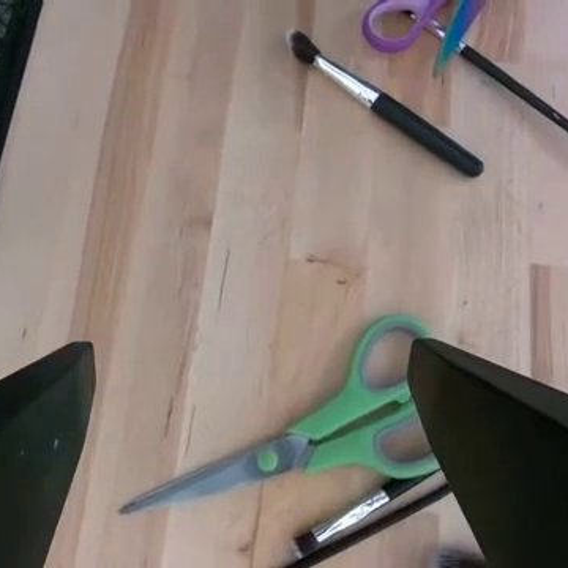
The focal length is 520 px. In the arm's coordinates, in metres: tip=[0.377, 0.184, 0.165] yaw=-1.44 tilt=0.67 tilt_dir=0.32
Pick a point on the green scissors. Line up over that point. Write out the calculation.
Green scissors: at (311, 450)
Where the gripper would land: (286, 409)
Gap right in the image ≈ 0.011 m
Gap up in the image ≈ -0.021 m
Image right, in the arm's axes = (cos(yaw), sin(yaw)) = (cos(-1.44), sin(-1.44)) = (0.130, -0.991)
Image up, in the arm's axes = (-sin(yaw), cos(yaw)) = (0.991, 0.130)
Move = gap right × image right + gap up × image up = 0.011 × (0.130, -0.991) + (-0.021) × (0.991, 0.130) = (-0.019, -0.014) m
Target = tip + move = (0.377, 0.184) + (-0.019, -0.014) = (0.358, 0.170) m
Distance to move = √((-0.019)² + (-0.014)²) = 0.024 m
Lined up before the move (within 0.02 m)? 0.024 ≥ 0.02, so no
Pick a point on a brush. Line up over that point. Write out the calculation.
Brush: at (388, 109)
Where the gripper would land: (286, 409)
Gap right in the image ≈ 0.065 m
Gap up in the image ≈ 0.168 m
Image right, in the arm's axes = (cos(yaw), sin(yaw)) = (cos(-1.44), sin(-1.44)) = (0.130, -0.991)
Image up, in the arm's axes = (-sin(yaw), cos(yaw)) = (0.991, 0.130)
Move = gap right × image right + gap up × image up = 0.065 × (0.130, -0.991) + 0.168 × (0.991, 0.130) = (0.175, -0.043) m
Target = tip + move = (0.377, 0.184) + (0.175, -0.043) = (0.552, 0.141) m
Distance to move = √(0.175² + (-0.043)²) = 0.180 m
Lined up before the move (within 0.02 m)? 0.180 ≥ 0.02, so no
